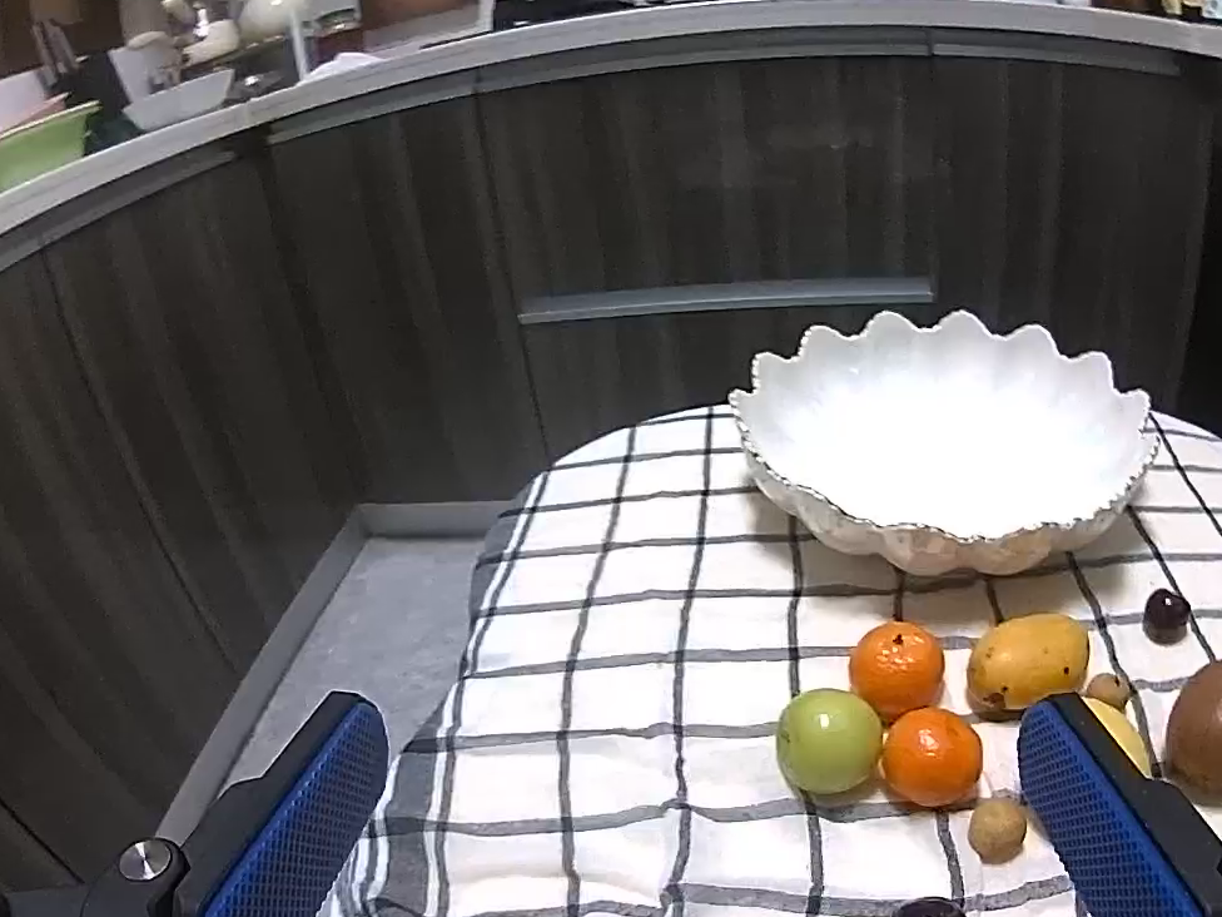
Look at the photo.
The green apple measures 1.8 in across.
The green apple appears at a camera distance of 12.3 in.
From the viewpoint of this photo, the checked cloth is 17.1 in away.
